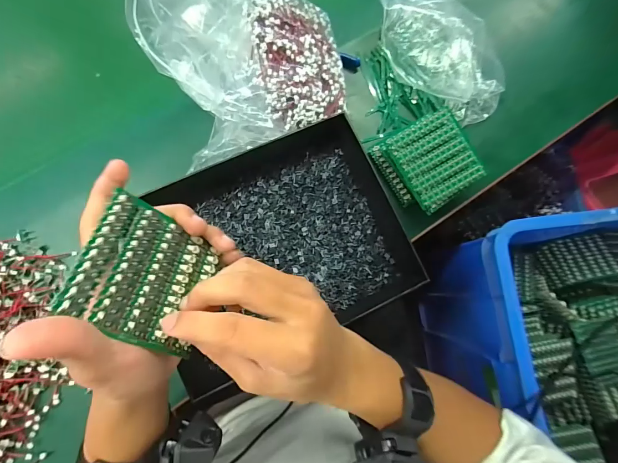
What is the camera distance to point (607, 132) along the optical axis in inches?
39.72

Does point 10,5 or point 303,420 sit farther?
point 10,5

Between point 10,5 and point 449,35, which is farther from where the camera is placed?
point 10,5

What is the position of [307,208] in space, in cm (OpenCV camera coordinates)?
(-0.1, -2.5, 36.6)

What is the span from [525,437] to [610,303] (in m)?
0.457

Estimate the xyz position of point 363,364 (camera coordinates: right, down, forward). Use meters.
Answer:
(0.040, 0.096, 0.247)

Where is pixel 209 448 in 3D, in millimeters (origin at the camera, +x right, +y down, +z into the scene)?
(-73, 160, 250)

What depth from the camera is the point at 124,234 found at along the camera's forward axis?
8.12 inches

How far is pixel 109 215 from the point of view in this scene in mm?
201

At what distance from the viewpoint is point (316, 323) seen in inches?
7.48

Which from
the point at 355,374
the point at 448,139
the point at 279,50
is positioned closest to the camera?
the point at 355,374

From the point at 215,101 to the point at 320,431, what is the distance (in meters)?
0.356

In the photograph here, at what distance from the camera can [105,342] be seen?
182mm

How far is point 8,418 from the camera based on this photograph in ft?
1.085

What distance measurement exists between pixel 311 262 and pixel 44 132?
0.536 m

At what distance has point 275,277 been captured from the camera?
0.673 feet

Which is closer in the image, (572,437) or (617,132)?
(572,437)

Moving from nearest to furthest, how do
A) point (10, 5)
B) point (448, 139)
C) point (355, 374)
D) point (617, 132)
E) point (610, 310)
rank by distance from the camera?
point (355, 374), point (448, 139), point (10, 5), point (610, 310), point (617, 132)

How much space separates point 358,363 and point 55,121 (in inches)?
24.72

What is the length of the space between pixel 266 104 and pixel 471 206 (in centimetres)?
62.4

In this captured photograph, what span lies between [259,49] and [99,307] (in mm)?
264

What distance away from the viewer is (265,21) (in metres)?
0.326

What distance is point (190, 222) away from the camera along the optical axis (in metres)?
0.233
